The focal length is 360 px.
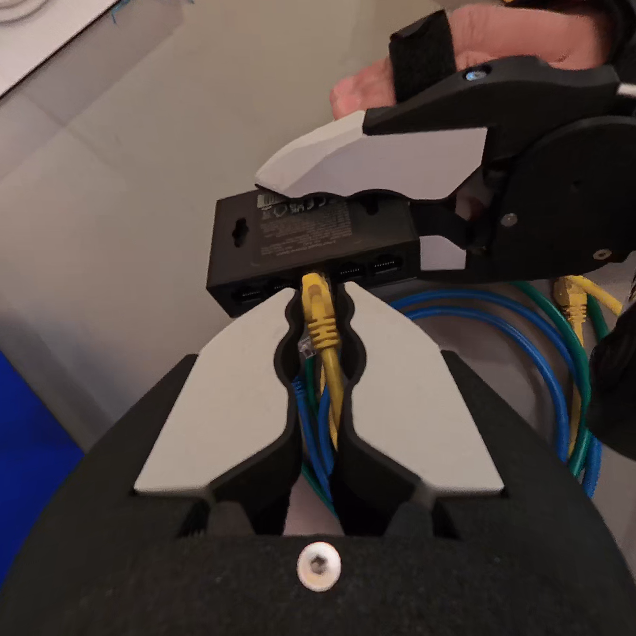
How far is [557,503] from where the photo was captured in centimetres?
5.9

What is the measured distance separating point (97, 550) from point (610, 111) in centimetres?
16.1

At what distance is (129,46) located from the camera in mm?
298

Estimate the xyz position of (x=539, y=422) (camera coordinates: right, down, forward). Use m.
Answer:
(0.134, 0.064, 0.211)

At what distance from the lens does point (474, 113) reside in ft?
0.359

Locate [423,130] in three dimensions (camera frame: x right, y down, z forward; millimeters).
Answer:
(35, -61, 117)

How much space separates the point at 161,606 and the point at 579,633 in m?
0.052

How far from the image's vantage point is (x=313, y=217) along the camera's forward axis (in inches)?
5.76

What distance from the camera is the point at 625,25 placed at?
11.5 cm

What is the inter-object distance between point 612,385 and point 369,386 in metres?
0.066

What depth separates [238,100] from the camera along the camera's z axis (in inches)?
10.94

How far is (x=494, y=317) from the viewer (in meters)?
0.211

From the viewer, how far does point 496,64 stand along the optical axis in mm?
106

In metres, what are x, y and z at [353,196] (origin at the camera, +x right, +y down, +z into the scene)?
(0.015, -0.049, 0.144)

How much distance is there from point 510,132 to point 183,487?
13.2 centimetres

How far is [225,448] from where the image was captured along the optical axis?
70mm
